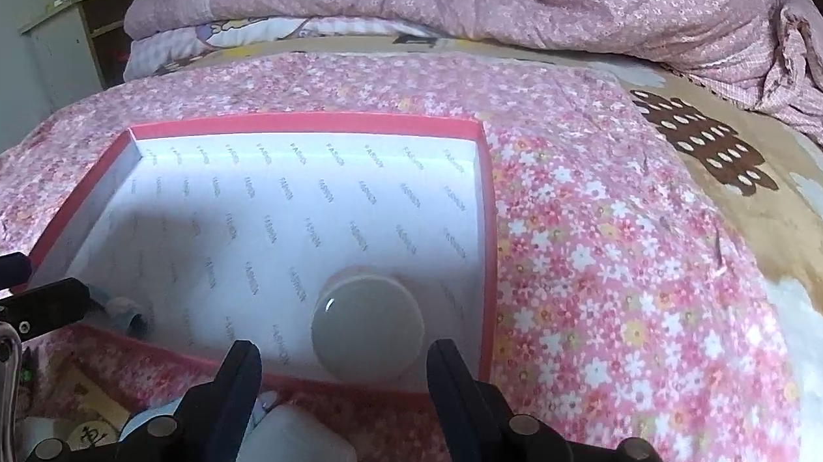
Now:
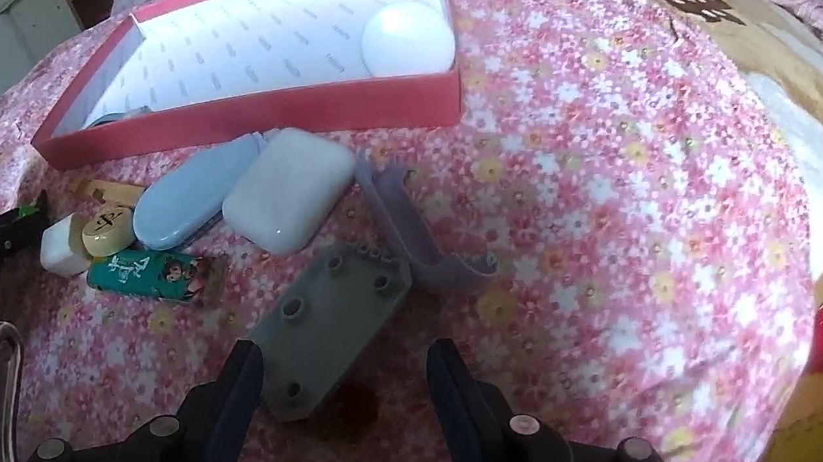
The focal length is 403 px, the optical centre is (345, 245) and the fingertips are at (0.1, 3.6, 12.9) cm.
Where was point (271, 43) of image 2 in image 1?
[277, 232]
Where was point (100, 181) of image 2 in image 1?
[83, 372]
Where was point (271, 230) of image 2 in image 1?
out of view
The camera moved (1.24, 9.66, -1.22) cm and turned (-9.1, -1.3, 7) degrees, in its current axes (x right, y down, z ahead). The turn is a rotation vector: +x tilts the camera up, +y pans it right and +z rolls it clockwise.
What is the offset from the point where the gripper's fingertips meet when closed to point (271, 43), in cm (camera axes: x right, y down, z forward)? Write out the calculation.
In image 1: (277, 232)
Lens distortion: too large to triangulate
Depth ~ 24.7 cm
Right of the camera ~ -5.1 cm
Down from the camera ~ -13.8 cm
Offset = (right, down, depth) - fingertips = (-5.1, -13.8, 24.7) - (0.1, 3.6, 12.9) = (-5.2, -17.4, 11.8) cm
If I closed now, would that point be between the fingertips? no
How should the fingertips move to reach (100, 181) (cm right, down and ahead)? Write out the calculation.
In image 1: (83, 372)
Lens distortion: too large to triangulate
Depth ~ 20.4 cm
Right of the camera ~ -14.5 cm
Down from the camera ~ -3.8 cm
Offset = (right, down, depth) - fingertips = (-14.5, -3.8, 20.4) - (0.1, 3.6, 12.9) = (-14.6, -7.4, 7.5) cm
If I closed now, would that point be between the fingertips? no
